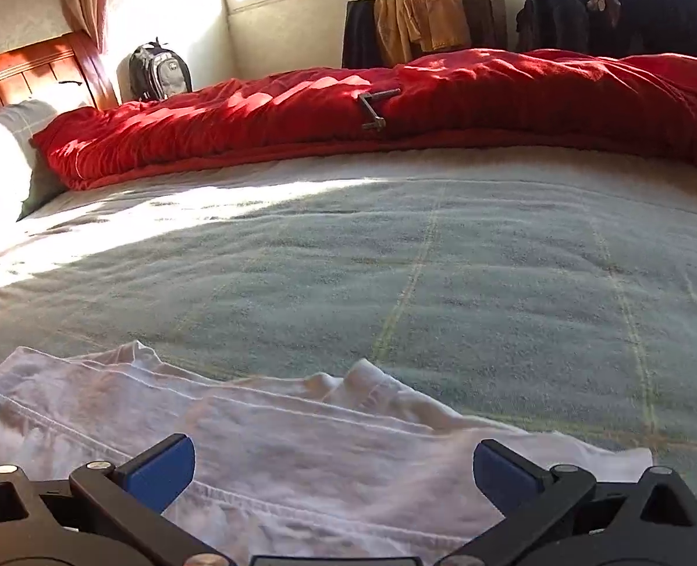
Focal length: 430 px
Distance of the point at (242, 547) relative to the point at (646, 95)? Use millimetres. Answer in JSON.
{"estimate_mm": 743}
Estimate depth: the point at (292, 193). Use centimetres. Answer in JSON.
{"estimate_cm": 55.2}
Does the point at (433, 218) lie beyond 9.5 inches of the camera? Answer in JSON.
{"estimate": true}
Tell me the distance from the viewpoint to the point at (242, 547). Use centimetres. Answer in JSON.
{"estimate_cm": 14.8}
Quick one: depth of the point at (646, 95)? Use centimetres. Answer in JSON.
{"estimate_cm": 50.9}
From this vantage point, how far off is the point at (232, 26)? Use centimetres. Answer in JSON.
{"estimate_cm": 215.3}
